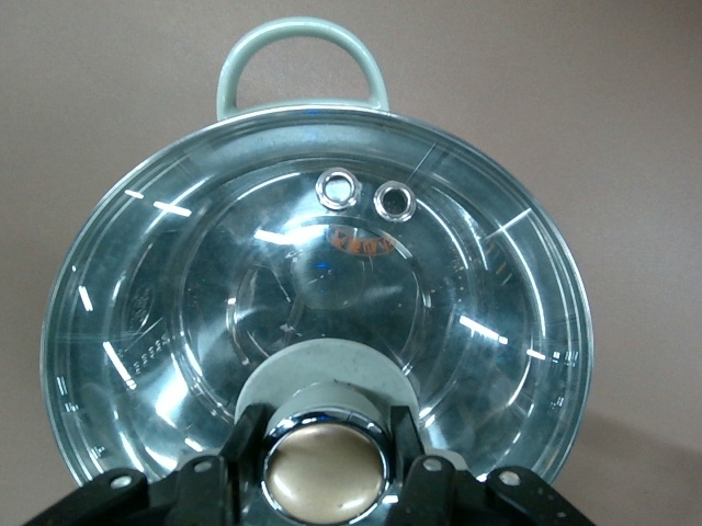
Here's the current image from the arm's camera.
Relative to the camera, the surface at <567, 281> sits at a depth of 0.179 metres.
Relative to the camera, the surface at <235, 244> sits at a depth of 0.194 metres.
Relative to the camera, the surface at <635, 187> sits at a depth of 0.322 metres.
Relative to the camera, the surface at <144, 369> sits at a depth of 0.199 metres.
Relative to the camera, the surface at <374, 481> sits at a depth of 0.133 metres.
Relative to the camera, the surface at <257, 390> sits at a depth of 0.158 metres.
